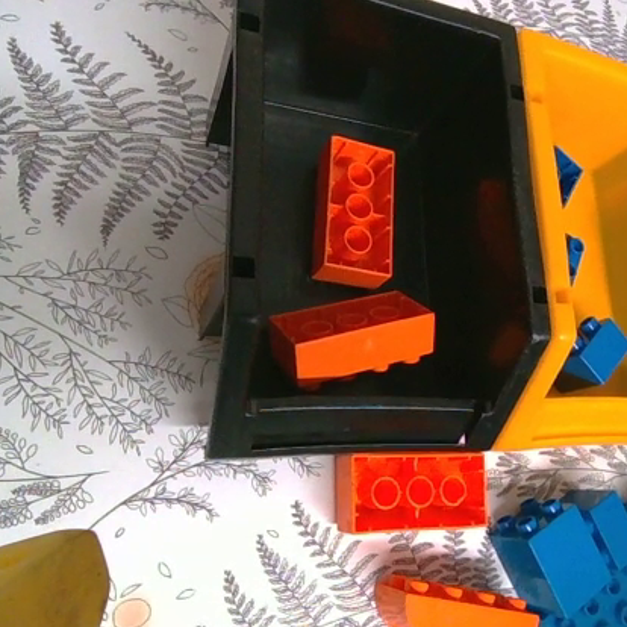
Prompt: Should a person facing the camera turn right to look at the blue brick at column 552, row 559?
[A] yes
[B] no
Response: B

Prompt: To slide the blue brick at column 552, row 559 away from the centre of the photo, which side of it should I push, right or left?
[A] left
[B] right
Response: A

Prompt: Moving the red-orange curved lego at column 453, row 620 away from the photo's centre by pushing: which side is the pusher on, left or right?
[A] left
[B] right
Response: A

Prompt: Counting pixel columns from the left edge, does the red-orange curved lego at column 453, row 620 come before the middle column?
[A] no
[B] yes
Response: A

